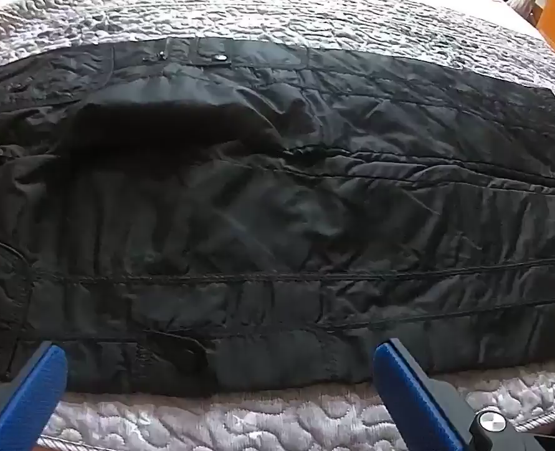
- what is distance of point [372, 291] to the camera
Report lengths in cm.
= 30.1
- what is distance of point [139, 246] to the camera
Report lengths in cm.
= 28.9
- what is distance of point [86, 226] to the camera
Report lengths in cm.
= 29.0
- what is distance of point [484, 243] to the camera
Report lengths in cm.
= 34.1
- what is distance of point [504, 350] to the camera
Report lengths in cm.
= 29.0
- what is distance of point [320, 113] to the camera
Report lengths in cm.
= 38.7
